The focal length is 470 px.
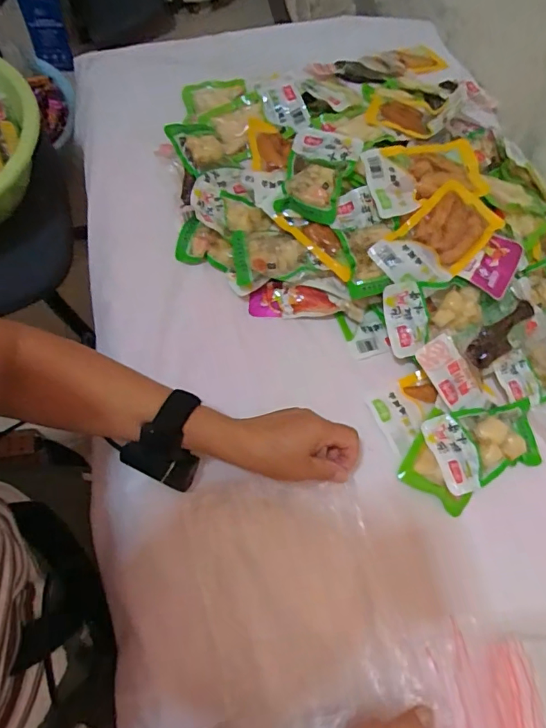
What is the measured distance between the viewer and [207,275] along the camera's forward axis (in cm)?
56.2

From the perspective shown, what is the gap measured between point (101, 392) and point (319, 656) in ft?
0.965

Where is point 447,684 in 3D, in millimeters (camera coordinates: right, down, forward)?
(148, 273, 405)

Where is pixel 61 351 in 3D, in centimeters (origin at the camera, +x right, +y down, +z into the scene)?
(-16.7, -1.0, 37.1)

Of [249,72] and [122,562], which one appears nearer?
[122,562]

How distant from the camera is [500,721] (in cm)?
39.6

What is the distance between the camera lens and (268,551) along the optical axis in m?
0.443

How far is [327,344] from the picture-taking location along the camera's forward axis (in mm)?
539

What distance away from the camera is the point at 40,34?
1350mm

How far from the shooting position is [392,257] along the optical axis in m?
0.522

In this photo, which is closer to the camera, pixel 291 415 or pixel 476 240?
pixel 291 415

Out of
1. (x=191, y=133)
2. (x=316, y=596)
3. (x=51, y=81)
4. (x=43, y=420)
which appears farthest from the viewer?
(x=51, y=81)

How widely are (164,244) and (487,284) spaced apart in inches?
14.63

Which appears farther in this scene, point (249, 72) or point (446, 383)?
point (249, 72)

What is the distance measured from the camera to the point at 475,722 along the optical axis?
405mm

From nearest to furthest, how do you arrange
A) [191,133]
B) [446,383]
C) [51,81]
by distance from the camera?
[446,383] < [191,133] < [51,81]

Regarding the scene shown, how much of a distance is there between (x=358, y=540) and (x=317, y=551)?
0.139 feet

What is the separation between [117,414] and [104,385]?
28 mm

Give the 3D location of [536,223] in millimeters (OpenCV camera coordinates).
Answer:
(325, -173, 591)

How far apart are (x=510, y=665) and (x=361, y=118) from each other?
61.7 centimetres

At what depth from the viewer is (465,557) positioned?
18.44 inches

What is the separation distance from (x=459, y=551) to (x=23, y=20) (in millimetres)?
1659

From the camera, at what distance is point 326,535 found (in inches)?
17.76
